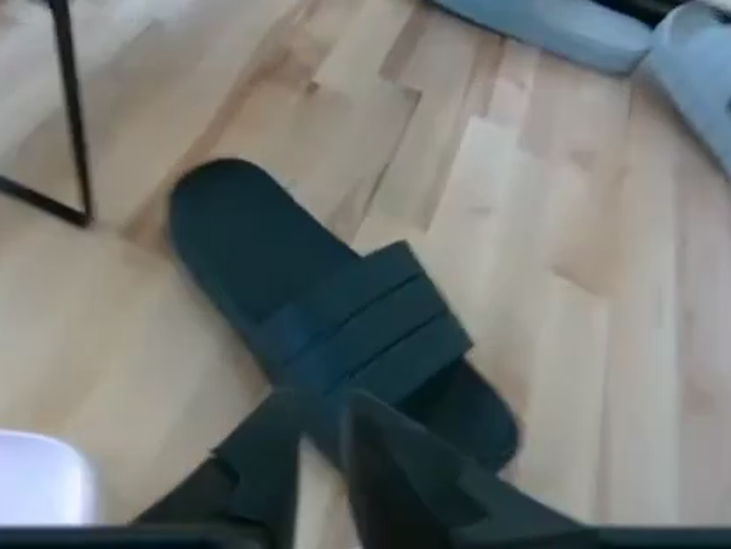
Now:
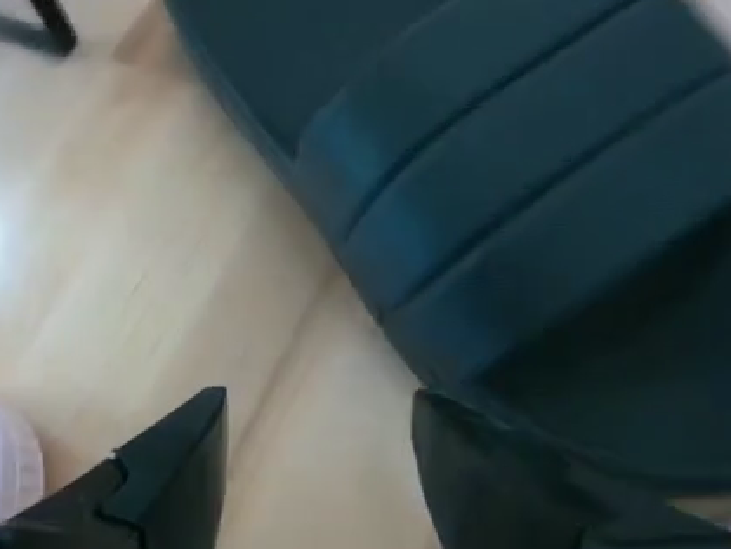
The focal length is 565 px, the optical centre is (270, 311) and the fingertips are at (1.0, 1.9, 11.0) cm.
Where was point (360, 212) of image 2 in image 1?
[293, 358]
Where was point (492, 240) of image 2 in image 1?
[358, 368]
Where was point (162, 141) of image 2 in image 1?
[155, 296]
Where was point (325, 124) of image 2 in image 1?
[282, 316]
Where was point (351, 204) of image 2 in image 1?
[290, 354]
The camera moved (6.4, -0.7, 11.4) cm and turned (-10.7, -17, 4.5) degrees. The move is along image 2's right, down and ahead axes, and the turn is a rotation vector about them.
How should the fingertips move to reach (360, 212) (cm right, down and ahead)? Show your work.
Match in image 1: (293, 358)
Lens distortion: small
Without the rotation = (293, 358) rotated by (10.7, 17, -4.5) degrees = (468, 242)
Disparity in x = 468 - 360 = 108 px
Pixels from centre = 468 - 270 = 198 px
Depth = (focal length * move right - pixels from centre * move ahead) / disparity = (565 * 6.4 - 198 * 11.4) / 108 = (3616 - 2257.2) / 108 = 1358.8 / 108 = 12.6 cm
Right of the camera = (x - centre x) * depth / focal length = (360 - 270) * 12.6 / 565 = 2.0 cm
Down from the camera = (y - centre y) * depth / focal length = (212 - 311) * 12.6 / 565 = -2.2 cm
From the fingertips = (right, down, depth) - fingertips = (2.0, -2.2, 12.6) - (1.0, 1.9, 11.0) = (1.0, -4.1, 1.6) cm
Between the fingers? no
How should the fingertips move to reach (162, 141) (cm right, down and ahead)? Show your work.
Match in image 1: (155, 296)
Lens distortion: small
Without the rotation = (155, 296) rotated by (10.7, 17, -4.5) degrees = (319, 192)
Disparity in x = 319 - 162 = 157 px
Pixels from centre = 319 - 270 = 49 px
Depth = (focal length * move right - pixels from centre * move ahead) / disparity = (565 * 6.4 - 49 * 11.4) / 157 = (3616 - 558.6) / 157 = 3057.4 / 157 = 19.5 cm
Right of the camera = (x - centre x) * depth / focal length = (162 - 270) * 19.5 / 565 = -3.7 cm
Down from the camera = (y - centre y) * depth / focal length = (141 - 311) * 19.5 / 565 = -5.9 cm
From the fingertips = (right, down, depth) - fingertips = (-3.7, -5.9, 19.5) - (1.0, 1.9, 11.0) = (-4.7, -7.8, 8.5) cm
Between the fingers? no
